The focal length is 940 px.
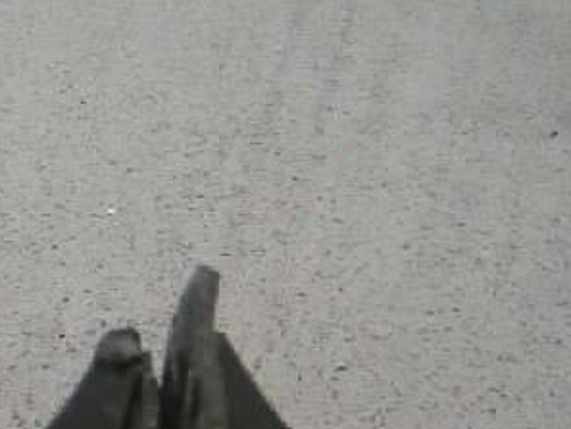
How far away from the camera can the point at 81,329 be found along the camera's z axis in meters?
0.357

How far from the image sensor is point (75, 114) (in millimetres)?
482

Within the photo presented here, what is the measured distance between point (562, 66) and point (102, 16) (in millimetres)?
280

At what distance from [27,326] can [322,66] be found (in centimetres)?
26.7

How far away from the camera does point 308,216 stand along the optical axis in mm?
434

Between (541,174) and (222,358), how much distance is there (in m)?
0.399

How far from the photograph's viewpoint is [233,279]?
15.40 inches

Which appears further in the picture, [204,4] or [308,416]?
[204,4]

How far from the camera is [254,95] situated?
51.8 cm

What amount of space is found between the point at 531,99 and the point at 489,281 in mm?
172

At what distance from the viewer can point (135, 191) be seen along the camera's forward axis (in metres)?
0.433

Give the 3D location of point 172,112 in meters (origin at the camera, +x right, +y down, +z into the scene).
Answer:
(-0.060, -0.054, 0.493)

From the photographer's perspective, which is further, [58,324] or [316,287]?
[316,287]

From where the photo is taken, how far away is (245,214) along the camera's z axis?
42.9 centimetres

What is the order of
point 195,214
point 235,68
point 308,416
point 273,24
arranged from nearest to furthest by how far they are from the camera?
point 308,416, point 195,214, point 235,68, point 273,24

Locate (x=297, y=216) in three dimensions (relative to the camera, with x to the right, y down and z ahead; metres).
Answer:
(0.005, 0.001, 0.433)

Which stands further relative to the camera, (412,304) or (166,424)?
(412,304)

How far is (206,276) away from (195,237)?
259 millimetres

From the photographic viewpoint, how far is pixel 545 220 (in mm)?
452

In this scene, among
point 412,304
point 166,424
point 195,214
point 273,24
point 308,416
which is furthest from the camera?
point 273,24

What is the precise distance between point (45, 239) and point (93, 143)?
7.9 cm

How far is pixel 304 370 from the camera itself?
0.355 meters

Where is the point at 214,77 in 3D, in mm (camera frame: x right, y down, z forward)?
(-40, -77, 529)
